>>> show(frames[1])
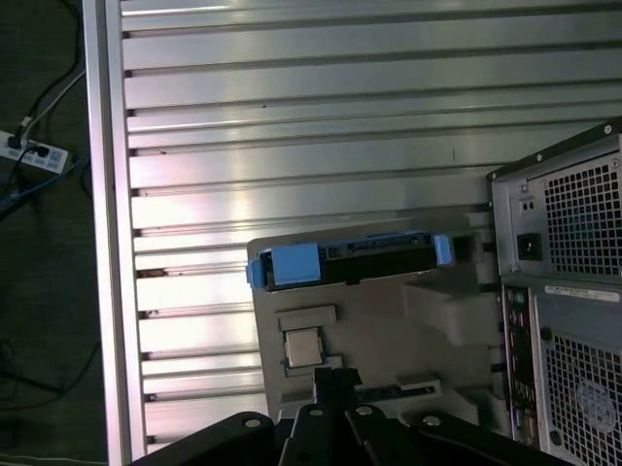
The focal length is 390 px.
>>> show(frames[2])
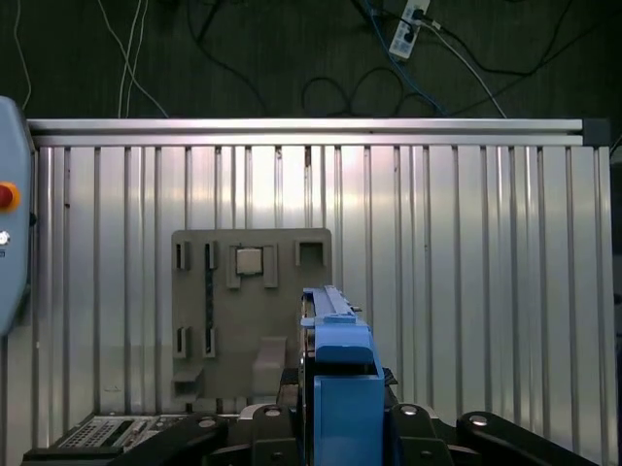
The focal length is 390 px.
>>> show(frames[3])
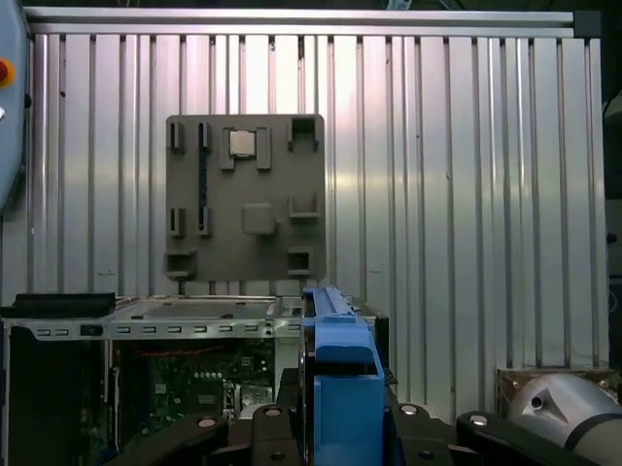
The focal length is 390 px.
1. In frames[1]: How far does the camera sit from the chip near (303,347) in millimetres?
357
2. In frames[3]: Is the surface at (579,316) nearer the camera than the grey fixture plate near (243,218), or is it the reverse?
grey fixture plate near (243,218)
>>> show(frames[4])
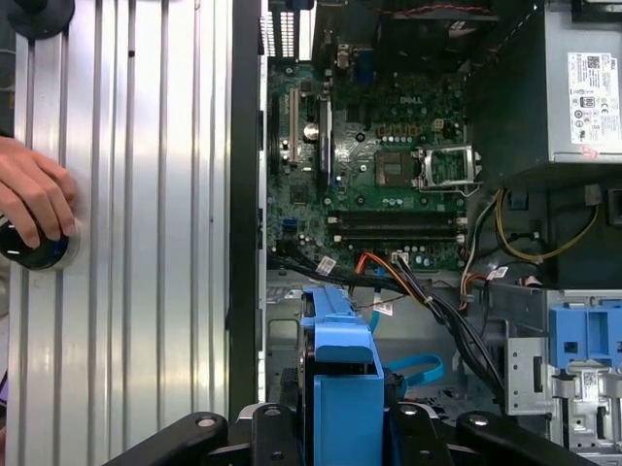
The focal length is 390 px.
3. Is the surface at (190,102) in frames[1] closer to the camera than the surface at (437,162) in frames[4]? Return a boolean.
True
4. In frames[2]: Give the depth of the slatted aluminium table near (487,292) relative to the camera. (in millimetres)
521
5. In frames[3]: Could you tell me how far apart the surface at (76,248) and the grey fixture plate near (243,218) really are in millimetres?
283
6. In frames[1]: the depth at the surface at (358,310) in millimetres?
369
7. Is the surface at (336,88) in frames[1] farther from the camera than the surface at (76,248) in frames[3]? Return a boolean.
False
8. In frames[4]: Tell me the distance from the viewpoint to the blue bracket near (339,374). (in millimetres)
120
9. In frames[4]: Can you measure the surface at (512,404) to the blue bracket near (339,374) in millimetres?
253
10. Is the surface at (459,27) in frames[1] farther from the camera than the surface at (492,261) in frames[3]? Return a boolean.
False
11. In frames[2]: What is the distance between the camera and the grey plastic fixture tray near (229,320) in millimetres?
501
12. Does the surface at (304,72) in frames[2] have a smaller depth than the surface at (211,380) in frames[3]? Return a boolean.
False
